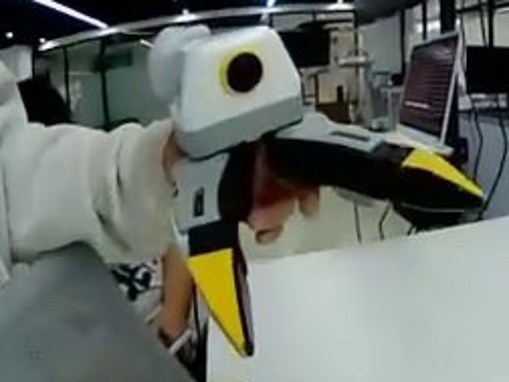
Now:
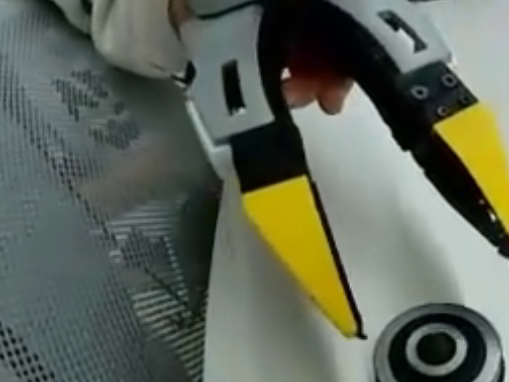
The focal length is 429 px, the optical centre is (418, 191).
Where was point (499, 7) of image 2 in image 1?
[418, 256]
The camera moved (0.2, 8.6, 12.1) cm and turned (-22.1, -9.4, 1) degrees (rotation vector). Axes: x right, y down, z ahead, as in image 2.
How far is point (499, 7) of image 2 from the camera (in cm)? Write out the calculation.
In image 1: (418, 256)
Lens distortion: too large to triangulate
Depth by eye ~ 51.5 cm
